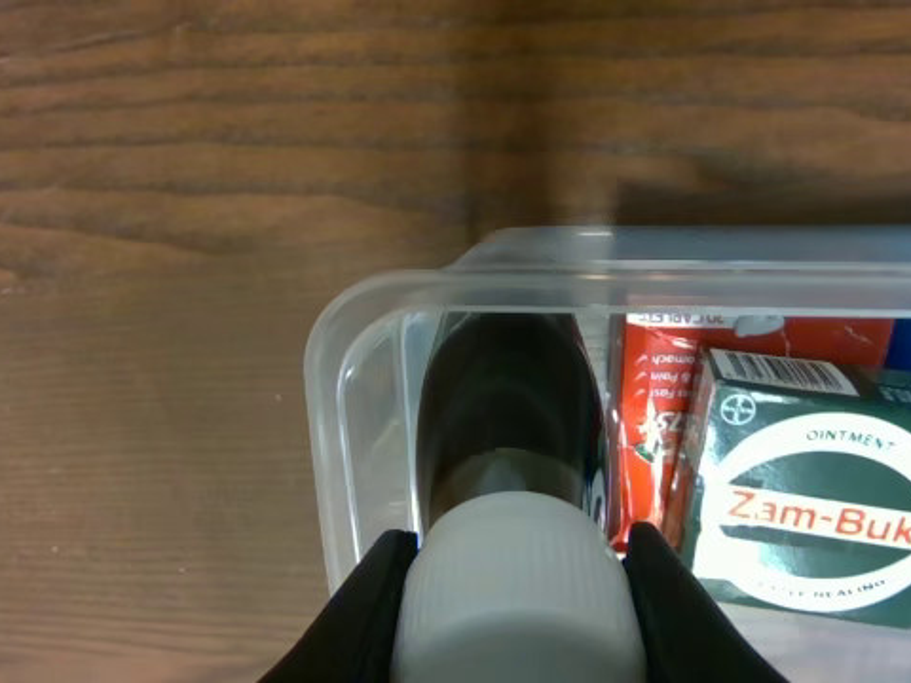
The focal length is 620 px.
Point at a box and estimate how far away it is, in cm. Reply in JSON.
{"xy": [839, 452], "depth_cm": 14.0}
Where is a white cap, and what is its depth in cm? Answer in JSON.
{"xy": [519, 608], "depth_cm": 6.8}
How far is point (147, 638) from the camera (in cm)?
28.0
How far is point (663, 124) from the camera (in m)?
0.179
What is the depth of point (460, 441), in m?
0.104
